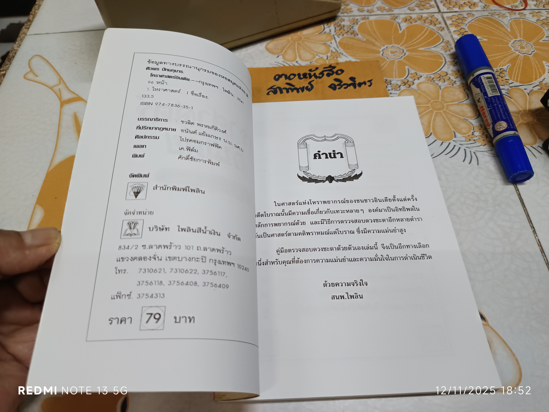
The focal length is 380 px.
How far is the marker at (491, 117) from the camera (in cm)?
29.2
